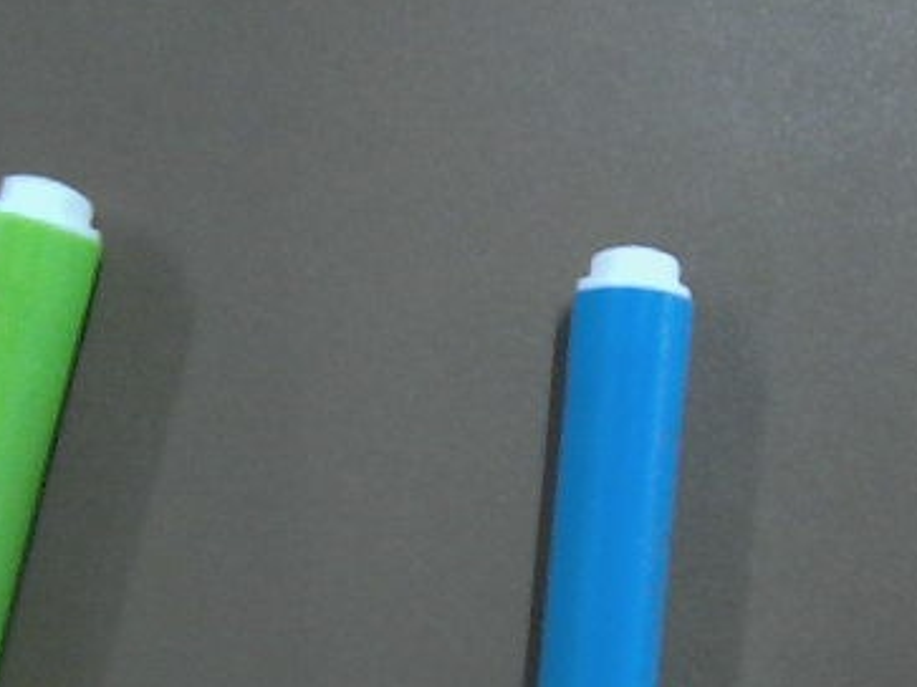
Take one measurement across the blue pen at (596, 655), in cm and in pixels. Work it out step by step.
Real span ≈ 1.5 cm
Endpoints: (543, 651), (659, 661)
Span in pixels = √((659 − 543)² + (661 − 651)²) = 116 px
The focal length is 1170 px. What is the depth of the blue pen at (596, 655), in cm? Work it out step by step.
Distance from the camera = focal length × real span / span in pixels = 1170 × 1.5 / 116 = 15.1 cm
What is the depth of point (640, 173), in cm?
16.2
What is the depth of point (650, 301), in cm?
14.8
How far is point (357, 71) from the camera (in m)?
0.162
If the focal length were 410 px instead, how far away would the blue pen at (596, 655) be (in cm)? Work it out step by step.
Distance from the camera = focal length × real span / span in pixels = 410 × 1.5 / 116 = 5.3 cm
